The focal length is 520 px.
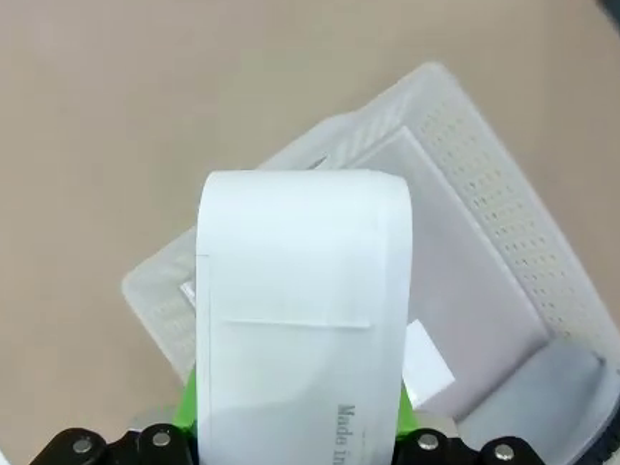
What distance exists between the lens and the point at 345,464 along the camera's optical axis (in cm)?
10.3

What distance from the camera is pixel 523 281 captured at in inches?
12.64

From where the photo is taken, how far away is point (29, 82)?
371 millimetres

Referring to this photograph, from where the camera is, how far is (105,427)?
13.27 inches

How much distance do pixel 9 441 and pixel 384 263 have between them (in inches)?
14.96

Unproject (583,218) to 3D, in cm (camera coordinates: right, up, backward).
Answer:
(18.7, 0.9, -32.3)

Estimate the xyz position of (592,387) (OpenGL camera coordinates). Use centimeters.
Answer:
(15.8, -8.5, -25.4)

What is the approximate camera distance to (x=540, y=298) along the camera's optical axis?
319 mm

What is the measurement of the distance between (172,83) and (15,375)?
253 mm

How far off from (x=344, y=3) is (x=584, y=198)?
0.712 ft

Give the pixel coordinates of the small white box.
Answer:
[298,336]

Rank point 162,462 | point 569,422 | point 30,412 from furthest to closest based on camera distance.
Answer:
point 30,412 → point 569,422 → point 162,462

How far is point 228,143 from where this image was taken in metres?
0.350

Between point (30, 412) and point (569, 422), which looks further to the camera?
point (30, 412)

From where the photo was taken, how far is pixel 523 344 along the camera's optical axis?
0.317 meters

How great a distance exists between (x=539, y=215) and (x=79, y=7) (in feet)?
1.255

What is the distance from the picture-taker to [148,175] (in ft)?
1.157

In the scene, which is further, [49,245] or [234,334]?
[49,245]
